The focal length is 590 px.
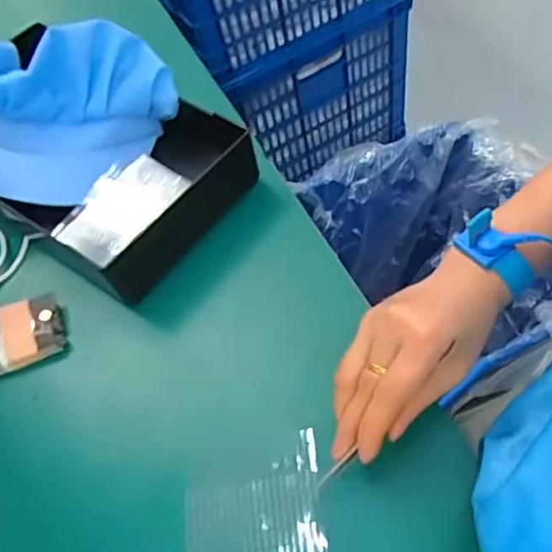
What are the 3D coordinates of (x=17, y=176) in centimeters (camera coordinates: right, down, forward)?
(-20.7, -8.1, 53.4)

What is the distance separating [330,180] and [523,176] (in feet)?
0.792

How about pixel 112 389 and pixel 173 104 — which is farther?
pixel 173 104

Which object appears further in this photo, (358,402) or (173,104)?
(173,104)

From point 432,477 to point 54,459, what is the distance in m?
0.268

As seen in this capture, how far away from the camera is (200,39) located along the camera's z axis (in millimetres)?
1140

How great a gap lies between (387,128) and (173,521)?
4.443 feet

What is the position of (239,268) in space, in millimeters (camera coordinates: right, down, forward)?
(-27, -6, 527)

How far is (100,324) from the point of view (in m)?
0.499

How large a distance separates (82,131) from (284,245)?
19.4 cm

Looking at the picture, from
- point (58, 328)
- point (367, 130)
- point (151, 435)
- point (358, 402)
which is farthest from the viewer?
point (367, 130)

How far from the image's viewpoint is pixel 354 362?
0.374 m

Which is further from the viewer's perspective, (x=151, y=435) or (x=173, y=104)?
(x=173, y=104)

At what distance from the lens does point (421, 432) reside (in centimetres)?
39.8

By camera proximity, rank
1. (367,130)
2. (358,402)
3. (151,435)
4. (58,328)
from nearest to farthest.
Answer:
(358,402) < (151,435) < (58,328) < (367,130)

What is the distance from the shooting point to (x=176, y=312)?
0.508 meters

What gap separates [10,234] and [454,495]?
42.5 centimetres

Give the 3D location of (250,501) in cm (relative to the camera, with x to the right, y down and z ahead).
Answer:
(-1.5, 15.3, 40.0)

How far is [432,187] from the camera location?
2.527ft

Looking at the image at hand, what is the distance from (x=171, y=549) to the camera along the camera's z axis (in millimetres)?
397

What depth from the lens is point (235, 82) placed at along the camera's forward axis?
123.0cm

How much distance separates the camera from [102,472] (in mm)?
432

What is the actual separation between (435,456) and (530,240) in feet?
0.524
